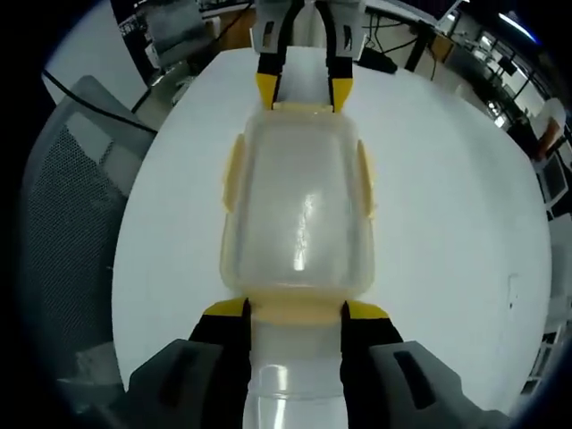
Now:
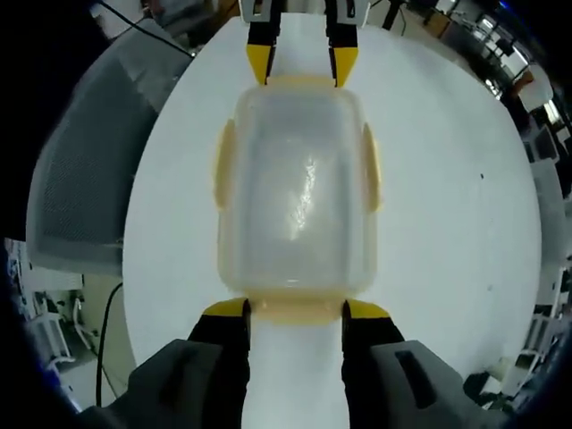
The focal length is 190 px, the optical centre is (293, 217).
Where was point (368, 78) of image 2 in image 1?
[423, 207]
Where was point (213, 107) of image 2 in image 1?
[177, 283]
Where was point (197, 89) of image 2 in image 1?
[153, 226]
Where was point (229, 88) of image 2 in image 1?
[196, 244]
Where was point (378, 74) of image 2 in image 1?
[434, 192]
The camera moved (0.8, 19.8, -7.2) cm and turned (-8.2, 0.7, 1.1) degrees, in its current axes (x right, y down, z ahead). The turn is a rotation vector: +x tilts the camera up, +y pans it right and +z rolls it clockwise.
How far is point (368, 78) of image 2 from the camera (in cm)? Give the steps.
Match in image 1: (423, 207)
Lens distortion: too large to triangulate
Depth ≈ 23.8 cm
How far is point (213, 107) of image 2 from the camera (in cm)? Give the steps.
Match in image 1: (177, 283)
Lens distortion: too large to triangulate
Depth ≈ 22.0 cm
